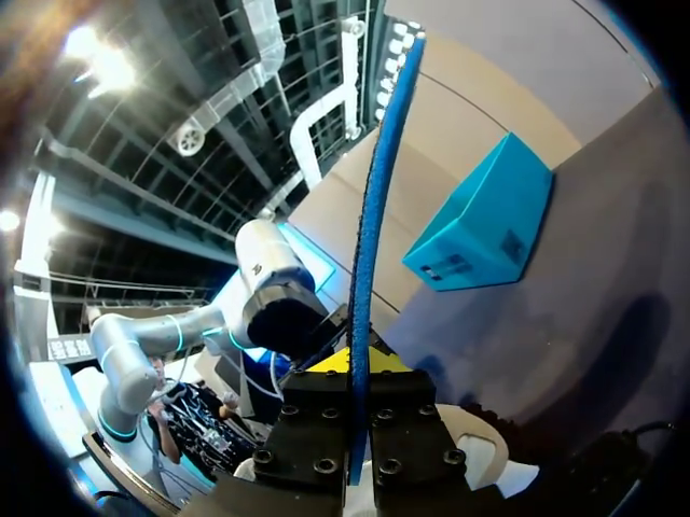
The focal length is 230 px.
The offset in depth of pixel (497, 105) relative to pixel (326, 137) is -4.2 meters.
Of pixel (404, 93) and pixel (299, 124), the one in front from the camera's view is pixel (404, 93).
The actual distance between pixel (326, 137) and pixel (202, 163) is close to 3.4 meters.
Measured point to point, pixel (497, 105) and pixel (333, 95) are 4.0 meters apart.
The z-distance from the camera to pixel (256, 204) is 5.7 meters.
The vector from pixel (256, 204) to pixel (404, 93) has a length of 6.6 meters.
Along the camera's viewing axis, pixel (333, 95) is 4.0 meters out.
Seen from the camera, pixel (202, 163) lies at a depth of 3.6 meters.
